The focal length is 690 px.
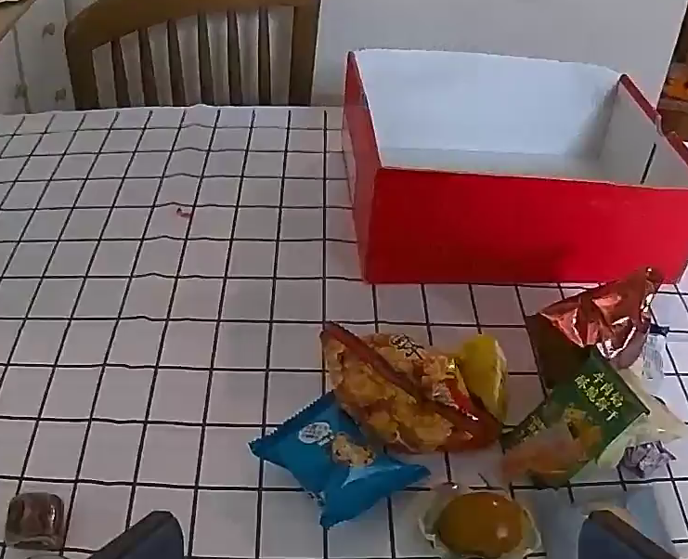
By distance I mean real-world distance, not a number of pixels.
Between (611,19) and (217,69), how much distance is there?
836 mm

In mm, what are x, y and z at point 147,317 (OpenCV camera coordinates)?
(-148, 26, 506)

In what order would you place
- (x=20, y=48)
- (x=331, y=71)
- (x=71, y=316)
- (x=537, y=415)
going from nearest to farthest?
(x=537, y=415) → (x=71, y=316) → (x=20, y=48) → (x=331, y=71)

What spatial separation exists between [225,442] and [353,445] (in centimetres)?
9.3

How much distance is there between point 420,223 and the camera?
50.4 centimetres

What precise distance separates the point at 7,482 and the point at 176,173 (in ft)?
1.159

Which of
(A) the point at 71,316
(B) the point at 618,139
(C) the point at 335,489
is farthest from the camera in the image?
(B) the point at 618,139

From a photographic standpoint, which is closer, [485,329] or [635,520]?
[635,520]

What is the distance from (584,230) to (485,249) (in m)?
0.080

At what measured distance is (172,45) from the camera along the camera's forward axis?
113.0 cm

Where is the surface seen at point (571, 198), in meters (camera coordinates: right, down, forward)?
(0.166, -0.062, 0.492)

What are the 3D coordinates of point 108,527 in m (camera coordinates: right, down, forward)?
(-0.141, 0.143, 0.374)

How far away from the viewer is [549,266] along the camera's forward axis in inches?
21.49

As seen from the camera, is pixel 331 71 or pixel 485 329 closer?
pixel 485 329

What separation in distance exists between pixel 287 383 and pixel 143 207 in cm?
24.6

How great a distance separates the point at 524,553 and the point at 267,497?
156mm

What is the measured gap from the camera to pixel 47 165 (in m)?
0.659

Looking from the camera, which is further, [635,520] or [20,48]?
[20,48]

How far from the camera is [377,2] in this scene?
4.334 ft

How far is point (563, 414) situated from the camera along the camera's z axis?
1.328 feet

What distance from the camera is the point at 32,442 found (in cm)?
41.5

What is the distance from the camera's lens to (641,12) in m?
1.350

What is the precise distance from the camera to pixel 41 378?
456 millimetres
